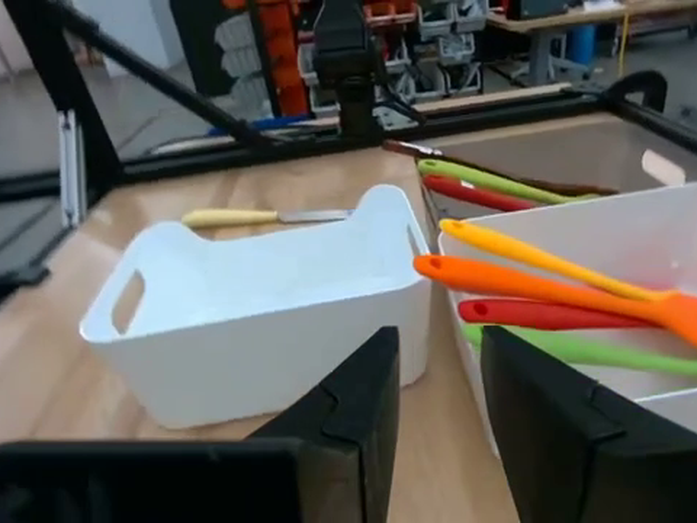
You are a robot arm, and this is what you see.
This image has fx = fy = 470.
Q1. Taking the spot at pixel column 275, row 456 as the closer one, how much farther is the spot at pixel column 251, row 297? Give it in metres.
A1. 0.360

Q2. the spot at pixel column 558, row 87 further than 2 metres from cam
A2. no

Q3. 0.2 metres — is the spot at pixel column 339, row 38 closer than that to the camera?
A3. no

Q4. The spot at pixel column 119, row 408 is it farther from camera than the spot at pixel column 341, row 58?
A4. no

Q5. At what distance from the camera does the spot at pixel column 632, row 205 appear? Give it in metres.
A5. 0.291

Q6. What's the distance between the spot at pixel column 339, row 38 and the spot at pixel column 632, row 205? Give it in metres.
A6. 0.446

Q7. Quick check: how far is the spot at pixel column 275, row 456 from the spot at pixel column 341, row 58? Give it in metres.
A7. 0.637

